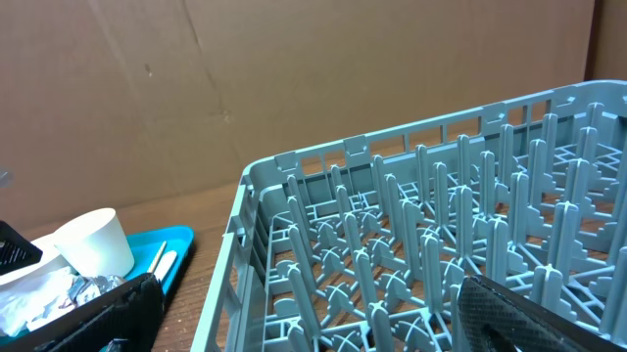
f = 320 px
* **the spot at (484, 31) / the spot at (126, 132) distance (m):** 0.67
* **nearer the camera, the spot at (335, 24) or the spot at (601, 134):** spot at (601, 134)
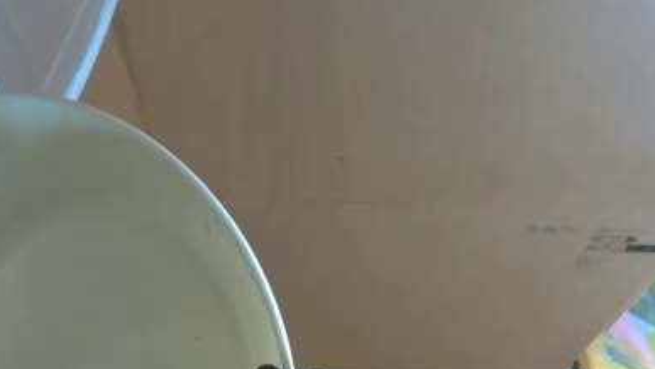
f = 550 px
* **the spot at (549, 139) / the spot at (70, 247) distance (m):** 0.66
* **nearer the camera, the spot at (313, 126) or the spot at (99, 219):** spot at (99, 219)
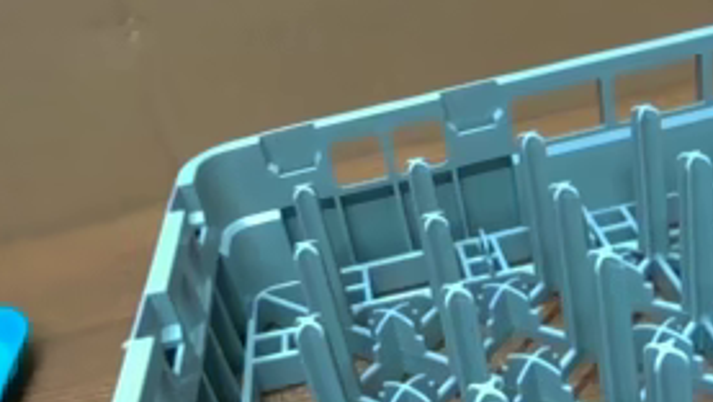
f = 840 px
* **the spot at (575, 176) / the spot at (132, 6) distance (m):** 0.33
* **nearer the camera, the spot at (575, 176) or the spot at (14, 274):** spot at (575, 176)
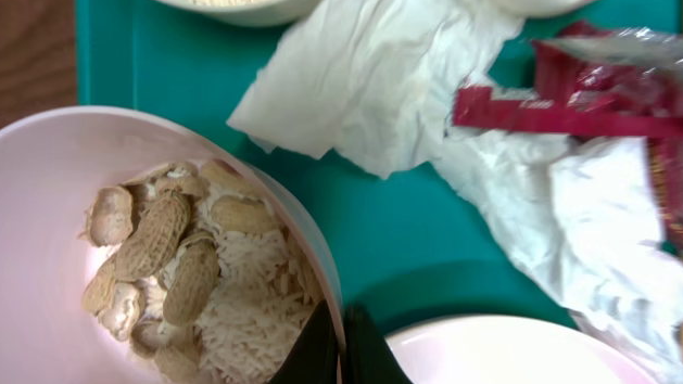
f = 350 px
* **the spot at (263, 61) / the spot at (528, 189) distance (m):** 0.12
* **nearer the camera, the spot at (263, 61) or the spot at (528, 189):** spot at (528, 189)
